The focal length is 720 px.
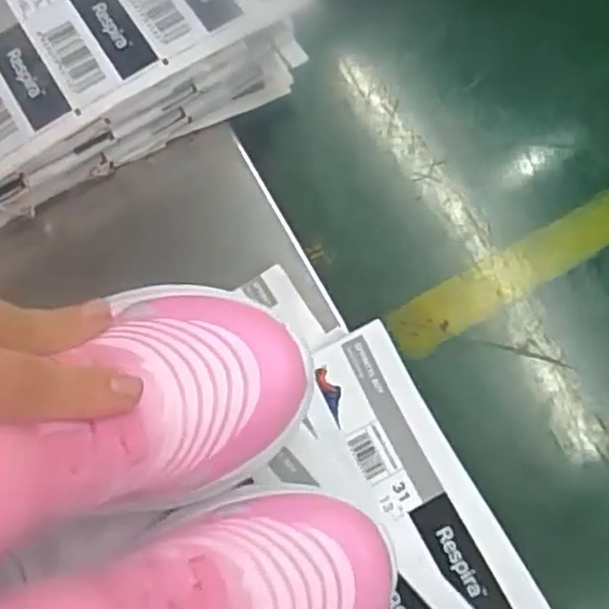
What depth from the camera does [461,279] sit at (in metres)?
0.37

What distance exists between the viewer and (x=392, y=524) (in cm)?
31.3

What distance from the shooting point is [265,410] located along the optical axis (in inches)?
11.24

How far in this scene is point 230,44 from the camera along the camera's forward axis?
1.009 feet

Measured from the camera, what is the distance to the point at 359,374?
0.32 meters

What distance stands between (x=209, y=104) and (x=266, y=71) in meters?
0.03

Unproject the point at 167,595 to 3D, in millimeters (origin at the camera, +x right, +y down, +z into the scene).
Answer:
(-45, 92, 239)

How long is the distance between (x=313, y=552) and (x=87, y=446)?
90 mm

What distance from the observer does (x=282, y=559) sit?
26.3 centimetres

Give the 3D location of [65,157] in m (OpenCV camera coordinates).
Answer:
(-0.104, -0.065, 0.302)

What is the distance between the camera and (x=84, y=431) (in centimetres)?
23.6

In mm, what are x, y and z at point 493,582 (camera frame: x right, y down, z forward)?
(74, 109, 310)

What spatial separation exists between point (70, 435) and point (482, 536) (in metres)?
0.18

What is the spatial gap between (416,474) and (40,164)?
0.21m

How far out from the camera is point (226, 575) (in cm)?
25.2

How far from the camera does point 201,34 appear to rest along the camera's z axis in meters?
0.30
